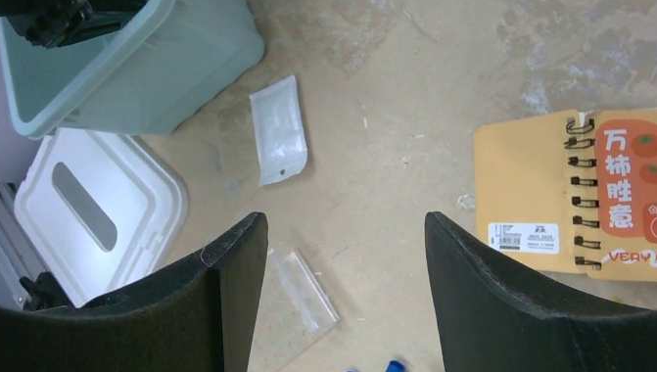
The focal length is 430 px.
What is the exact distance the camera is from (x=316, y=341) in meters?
0.378

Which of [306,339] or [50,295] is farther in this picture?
[50,295]

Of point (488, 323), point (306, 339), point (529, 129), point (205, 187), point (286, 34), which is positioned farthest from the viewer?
point (205, 187)

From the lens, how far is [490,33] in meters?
0.322

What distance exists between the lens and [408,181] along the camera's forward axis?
1.137ft

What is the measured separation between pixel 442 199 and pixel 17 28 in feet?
1.165

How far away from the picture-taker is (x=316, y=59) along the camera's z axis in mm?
402

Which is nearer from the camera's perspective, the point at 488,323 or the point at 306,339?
the point at 488,323

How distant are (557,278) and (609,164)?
85 millimetres

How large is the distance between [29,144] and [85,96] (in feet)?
1.380

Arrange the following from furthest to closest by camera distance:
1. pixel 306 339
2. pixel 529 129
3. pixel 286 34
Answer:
pixel 286 34 → pixel 306 339 → pixel 529 129

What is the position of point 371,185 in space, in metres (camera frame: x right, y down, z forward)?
(0.037, -0.001, 0.363)

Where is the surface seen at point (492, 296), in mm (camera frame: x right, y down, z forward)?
(30, 20, 77)

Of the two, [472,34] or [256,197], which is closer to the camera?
[472,34]

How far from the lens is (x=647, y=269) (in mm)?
242

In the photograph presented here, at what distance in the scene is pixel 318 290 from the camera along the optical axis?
1.238 feet

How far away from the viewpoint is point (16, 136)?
653 millimetres

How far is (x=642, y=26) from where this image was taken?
10.67 inches

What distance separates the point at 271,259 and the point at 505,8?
0.296 m

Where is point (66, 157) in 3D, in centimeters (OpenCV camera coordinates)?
(-34.4, -3.8, 57.1)

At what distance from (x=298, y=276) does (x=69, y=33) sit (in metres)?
0.269

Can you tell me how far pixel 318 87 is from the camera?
0.399m

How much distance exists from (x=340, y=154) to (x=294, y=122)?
57 mm
